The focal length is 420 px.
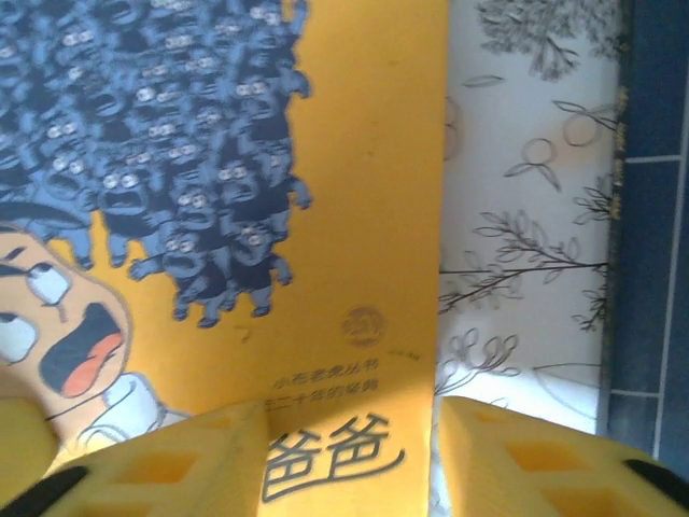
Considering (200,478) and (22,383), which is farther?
(22,383)

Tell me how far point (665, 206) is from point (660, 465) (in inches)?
1.91

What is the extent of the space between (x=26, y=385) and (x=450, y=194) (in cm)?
10.2

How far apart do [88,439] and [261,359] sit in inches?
1.62

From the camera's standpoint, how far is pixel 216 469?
0.06m

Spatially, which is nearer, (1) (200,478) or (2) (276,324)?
(1) (200,478)

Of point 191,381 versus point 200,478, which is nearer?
point 200,478

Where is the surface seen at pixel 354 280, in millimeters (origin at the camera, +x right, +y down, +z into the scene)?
(2, 5, 95)

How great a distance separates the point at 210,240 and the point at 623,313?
9.0cm

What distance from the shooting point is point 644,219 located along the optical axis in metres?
0.08

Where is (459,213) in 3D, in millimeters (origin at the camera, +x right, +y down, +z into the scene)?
(26, -10, 99)

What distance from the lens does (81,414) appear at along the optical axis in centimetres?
9.0

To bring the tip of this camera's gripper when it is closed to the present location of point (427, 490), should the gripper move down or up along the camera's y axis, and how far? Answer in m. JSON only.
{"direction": "down", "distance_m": 0.024}

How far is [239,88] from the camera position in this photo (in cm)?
8.6

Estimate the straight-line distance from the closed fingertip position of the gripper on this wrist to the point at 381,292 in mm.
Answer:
29

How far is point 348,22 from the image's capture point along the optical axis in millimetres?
86

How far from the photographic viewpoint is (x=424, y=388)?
0.10 m

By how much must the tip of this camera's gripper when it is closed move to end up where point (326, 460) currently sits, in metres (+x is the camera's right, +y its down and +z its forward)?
(-0.006, 0.014, 0.008)

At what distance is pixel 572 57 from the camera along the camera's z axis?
0.09m

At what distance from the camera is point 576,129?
0.09 m

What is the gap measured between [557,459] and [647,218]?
0.166 feet

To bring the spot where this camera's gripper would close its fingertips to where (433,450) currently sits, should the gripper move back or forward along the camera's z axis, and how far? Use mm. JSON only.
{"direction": "forward", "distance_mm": 19}

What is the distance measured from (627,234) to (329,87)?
69mm

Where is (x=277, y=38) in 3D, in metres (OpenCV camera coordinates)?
(-0.014, -0.045, 0.086)

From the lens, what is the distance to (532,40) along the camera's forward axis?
87 millimetres
